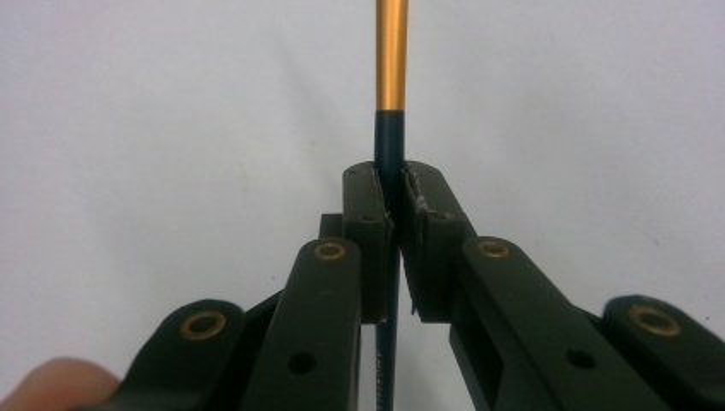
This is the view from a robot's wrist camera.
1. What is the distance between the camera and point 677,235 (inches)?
About 5.9 in.
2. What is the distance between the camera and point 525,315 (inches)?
About 2.2 in.
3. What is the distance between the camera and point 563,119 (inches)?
About 6.4 in.
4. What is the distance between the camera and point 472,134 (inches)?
About 6.3 in.
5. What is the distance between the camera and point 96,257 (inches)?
About 6.0 in.
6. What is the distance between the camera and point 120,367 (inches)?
About 5.6 in.
